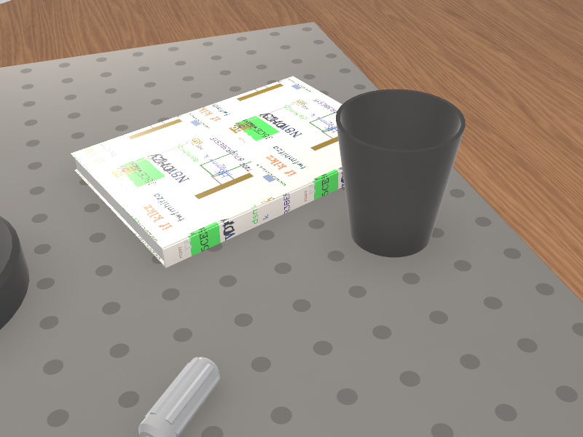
Any idea how far the cup at pixel 396,178 is from the point at 450,355 in cm? 11.7 centimetres
Which of these is closer to the viewer: the cup at pixel 396,178 or the book at pixel 218,168? the cup
How far is the point at 177,429 from me, looking through this camera in cm? 38.9 centimetres
How far back is the point at 476,54 relative to the point at 415,383, as seen by the camera in cm? 239.8 centimetres
depth of the point at 131,108 relative to the point at 431,109, how much more
(in cm) 19.3 centimetres
Depth of the point at 320,87 from the viewer in cm? 73.8 centimetres
Tell me how far into the scene the point at 450,355 sits, measured from the camera. (in cm) 44.4 centimetres
